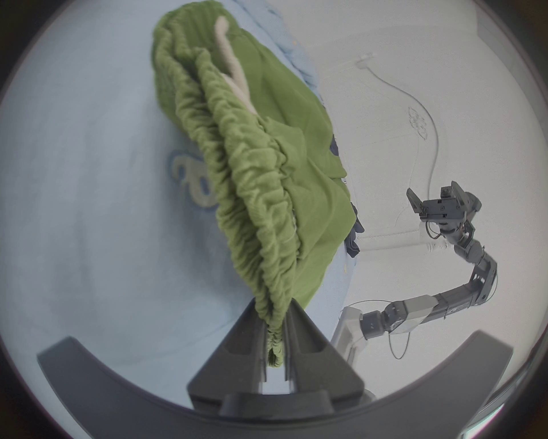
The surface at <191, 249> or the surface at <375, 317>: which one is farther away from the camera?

The farther one is the surface at <375, 317>.

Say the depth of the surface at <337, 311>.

I'd say 31.0 centimetres.

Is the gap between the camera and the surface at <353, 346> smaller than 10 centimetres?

No

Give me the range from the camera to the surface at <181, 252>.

Estimated at 6.9 centimetres.

